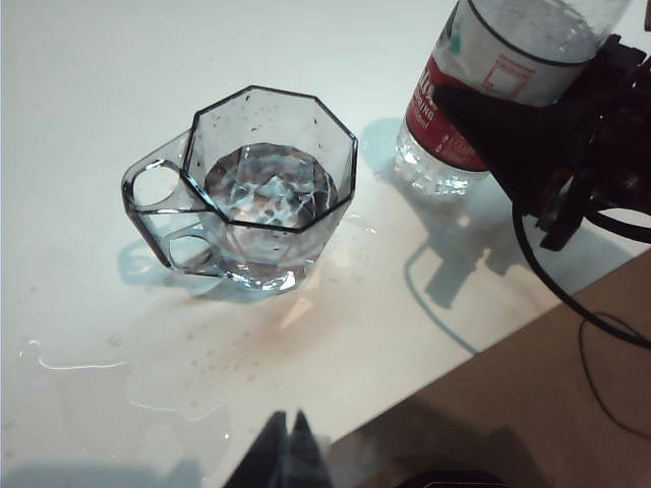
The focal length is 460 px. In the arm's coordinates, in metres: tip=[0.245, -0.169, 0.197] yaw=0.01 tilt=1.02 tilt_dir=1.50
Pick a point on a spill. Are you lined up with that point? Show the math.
Spill: at (122, 390)
Spot straight below the gripper: (272, 473)
Error right in the image ≈ -0.085 m
Error up in the image ≈ 0.038 m
Image right, in the arm's axes = (cos(yaw), sin(yaw)) = (cos(0.01), sin(0.01)) = (1.000, 0.010)
Image up, in the arm's axes = (-sin(yaw), cos(yaw)) = (-0.010, 1.000)
Move = error right × image right + error up × image up = -0.085 × (1.000, 0.010) + 0.038 × (-0.010, 1.000) = (-0.085, 0.037) m
New position = tip + move = (0.245, -0.169) + (-0.085, 0.037) = (0.160, -0.132) m
Distance to move = √((-0.085)² + 0.037²) = 0.093 m
Lined up (within 0.02 m)? 0.093 ≥ 0.02, so no
